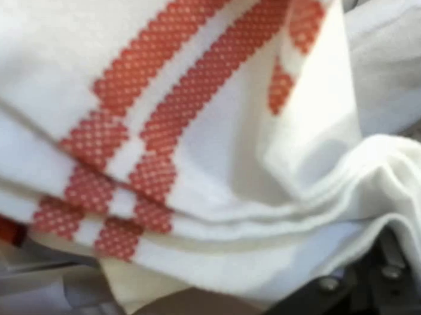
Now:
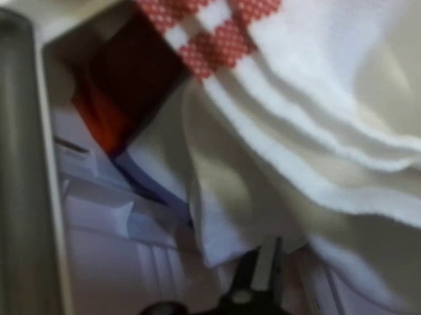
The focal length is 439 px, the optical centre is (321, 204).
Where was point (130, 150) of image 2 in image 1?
[30, 235]
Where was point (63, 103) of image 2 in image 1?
out of view
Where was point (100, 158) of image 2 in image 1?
[6, 251]
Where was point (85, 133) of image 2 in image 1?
out of view
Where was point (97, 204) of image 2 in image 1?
[25, 293]
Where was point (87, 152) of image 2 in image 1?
out of view
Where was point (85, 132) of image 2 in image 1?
out of view
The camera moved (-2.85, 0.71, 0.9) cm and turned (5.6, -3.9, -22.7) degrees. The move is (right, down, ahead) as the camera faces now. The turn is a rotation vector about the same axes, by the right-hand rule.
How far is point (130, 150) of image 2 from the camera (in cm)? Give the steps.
Match in image 1: (30, 235)
Lens distortion: small
With the camera's turn undone = (30, 235) rotated by (-5.6, 3.9, 22.7) degrees = (73, 170)
Disparity in x = 73 - 130 = -57 px
Pixels from centre = 73 - 321 = -248 px
Depth = (focal length · move right - pixels from centre · move ahead) / disparity = (439 · (-2.85) - (-248) · 0.9) / (-57) = (-1251.15 - (-223.2)) / (-57) = -1027.95 / (-57) = 18.0 cm
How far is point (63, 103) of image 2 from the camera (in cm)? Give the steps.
Match in image 1: out of view, so can't triangulate
Depth ≈ 17.9 cm
